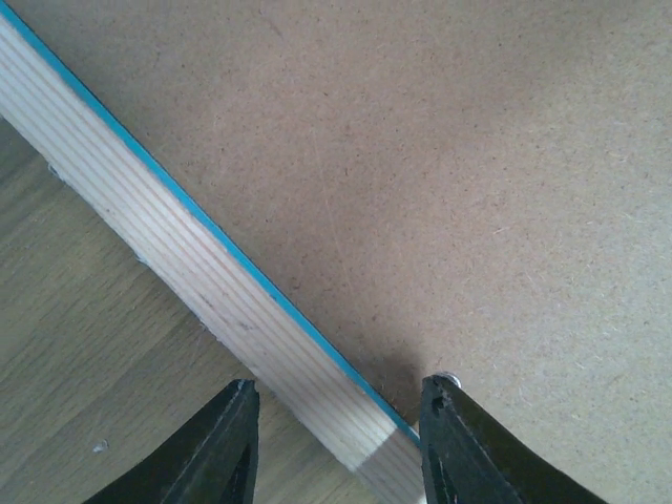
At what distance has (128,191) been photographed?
82mm

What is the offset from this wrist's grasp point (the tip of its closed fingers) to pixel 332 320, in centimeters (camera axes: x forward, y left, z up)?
(0.5, 0.1, 1.9)

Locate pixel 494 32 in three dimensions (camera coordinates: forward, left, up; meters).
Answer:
(0.093, -0.036, 0.051)

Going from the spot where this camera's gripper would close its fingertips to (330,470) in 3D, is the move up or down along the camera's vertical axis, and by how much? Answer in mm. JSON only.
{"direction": "down", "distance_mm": 24}

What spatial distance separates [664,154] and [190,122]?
0.112 m

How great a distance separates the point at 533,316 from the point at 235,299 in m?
0.070

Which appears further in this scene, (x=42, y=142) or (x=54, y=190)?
(x=54, y=190)

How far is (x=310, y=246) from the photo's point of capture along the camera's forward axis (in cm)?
10.0

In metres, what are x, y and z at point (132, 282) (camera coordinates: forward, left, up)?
(0.107, 0.052, -0.007)

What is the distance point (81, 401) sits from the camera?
10.9 cm

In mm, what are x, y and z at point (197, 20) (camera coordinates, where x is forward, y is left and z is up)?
(97, 32, 56)

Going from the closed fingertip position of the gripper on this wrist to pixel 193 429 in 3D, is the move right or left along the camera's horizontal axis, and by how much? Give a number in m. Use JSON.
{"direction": "left", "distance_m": 0.024}

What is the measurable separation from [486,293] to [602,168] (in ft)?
0.130

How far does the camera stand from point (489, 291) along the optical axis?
9.8 cm

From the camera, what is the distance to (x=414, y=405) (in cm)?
10.0

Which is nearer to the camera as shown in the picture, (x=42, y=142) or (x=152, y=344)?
(x=42, y=142)

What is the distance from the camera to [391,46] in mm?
94

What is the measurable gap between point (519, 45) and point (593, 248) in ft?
0.165

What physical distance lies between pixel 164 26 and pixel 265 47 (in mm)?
25

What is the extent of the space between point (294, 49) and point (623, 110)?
7.8 cm

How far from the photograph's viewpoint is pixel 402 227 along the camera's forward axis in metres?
0.098

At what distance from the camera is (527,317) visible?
3.88 inches

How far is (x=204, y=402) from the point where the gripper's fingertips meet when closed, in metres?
0.038

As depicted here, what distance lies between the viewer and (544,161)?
9.5 centimetres
